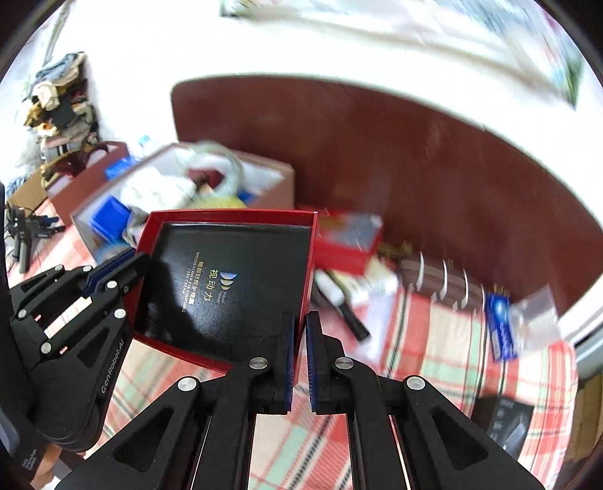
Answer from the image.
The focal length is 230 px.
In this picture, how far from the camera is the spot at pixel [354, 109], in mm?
204

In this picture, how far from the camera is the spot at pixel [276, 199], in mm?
271

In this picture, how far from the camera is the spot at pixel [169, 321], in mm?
129

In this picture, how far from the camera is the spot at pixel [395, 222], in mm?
275

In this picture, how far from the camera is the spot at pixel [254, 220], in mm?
152

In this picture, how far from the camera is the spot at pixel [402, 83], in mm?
174

